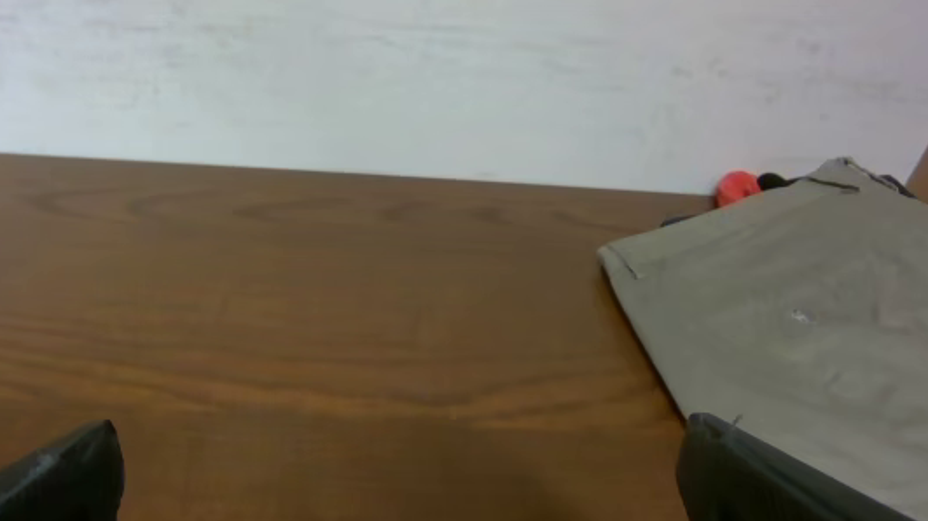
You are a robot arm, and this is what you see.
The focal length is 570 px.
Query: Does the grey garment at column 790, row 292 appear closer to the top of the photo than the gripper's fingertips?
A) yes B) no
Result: A)
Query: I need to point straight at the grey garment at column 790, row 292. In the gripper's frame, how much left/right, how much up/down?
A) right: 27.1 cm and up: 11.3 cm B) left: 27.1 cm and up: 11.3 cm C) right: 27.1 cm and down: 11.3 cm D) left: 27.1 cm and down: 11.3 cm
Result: C)
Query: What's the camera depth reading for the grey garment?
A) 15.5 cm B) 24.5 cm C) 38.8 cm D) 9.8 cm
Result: C)
